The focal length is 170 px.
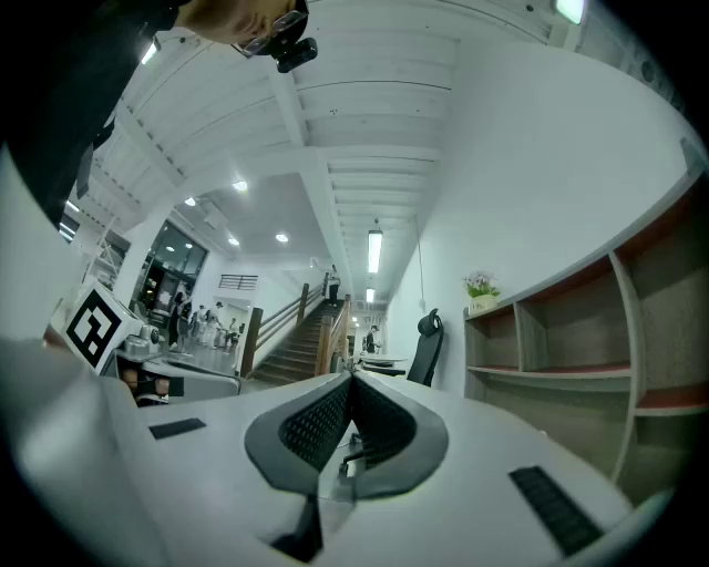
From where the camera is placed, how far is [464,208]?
948 millimetres

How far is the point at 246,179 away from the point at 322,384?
7.809 feet

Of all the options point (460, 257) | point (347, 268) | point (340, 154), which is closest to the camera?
point (460, 257)

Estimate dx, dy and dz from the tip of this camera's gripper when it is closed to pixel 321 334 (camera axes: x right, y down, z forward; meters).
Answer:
(-0.522, 0.728, 2.485)

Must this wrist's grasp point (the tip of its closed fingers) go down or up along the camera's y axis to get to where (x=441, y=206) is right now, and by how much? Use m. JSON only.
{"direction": "up", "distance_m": 0.785}

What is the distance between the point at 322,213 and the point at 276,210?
3.235 ft

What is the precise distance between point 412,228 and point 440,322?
178.9 cm

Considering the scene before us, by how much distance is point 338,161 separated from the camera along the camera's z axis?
5.364 ft

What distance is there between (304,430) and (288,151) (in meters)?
1.98

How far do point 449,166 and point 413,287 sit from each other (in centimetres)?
152.6

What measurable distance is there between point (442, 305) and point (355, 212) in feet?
6.01

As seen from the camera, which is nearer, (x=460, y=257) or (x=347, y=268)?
(x=460, y=257)

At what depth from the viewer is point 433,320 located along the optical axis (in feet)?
3.76

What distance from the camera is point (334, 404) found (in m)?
0.09

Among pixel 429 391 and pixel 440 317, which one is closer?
pixel 429 391

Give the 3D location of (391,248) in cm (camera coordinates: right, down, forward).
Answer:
(70.2, -72.1, 311.2)

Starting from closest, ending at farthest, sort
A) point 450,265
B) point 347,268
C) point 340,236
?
1. point 450,265
2. point 340,236
3. point 347,268

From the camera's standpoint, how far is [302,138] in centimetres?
123.6

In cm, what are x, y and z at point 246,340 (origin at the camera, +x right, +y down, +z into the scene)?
(-193.8, 97.1, 261.3)

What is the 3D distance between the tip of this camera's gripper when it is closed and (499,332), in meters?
0.80

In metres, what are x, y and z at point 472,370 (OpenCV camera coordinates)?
(0.510, 0.365, 0.593)

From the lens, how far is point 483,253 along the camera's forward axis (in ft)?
2.47

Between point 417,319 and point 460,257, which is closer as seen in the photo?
point 460,257

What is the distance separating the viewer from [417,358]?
127.7 cm

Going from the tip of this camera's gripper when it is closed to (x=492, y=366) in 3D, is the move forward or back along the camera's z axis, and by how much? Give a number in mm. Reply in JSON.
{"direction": "forward", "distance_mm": 434}

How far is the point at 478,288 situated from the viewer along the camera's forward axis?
0.61 meters

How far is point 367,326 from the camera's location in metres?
4.46
